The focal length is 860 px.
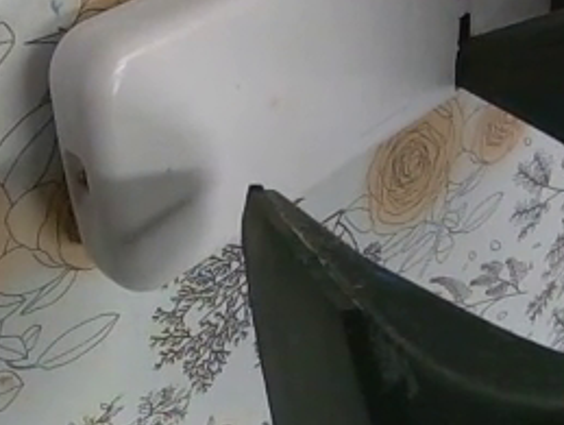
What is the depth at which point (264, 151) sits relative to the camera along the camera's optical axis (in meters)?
0.169

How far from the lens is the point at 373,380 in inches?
3.28

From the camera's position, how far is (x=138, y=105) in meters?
0.140

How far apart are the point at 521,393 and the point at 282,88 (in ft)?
0.340

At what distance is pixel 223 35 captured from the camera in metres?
0.149

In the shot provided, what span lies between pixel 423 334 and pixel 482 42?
127mm

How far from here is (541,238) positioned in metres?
0.326

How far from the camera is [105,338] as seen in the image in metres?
0.188

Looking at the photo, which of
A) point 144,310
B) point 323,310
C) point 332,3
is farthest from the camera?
point 144,310

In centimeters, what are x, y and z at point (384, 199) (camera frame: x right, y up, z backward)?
(2.7, 0.4, -24.3)

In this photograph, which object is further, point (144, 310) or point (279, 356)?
point (144, 310)

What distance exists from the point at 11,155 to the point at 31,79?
15 mm

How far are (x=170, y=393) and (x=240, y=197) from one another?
0.066 meters

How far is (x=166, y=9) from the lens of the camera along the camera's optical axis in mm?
142

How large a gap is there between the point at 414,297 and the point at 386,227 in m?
0.150

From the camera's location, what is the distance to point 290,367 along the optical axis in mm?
116

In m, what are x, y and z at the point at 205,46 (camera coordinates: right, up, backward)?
(-0.013, 0.028, -0.146)

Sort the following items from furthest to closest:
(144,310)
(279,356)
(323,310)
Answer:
1. (144,310)
2. (279,356)
3. (323,310)

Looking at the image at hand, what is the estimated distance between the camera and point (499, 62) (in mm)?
200

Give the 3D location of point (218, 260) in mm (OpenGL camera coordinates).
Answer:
(-15, -11, -204)

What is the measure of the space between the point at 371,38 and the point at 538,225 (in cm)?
16.1
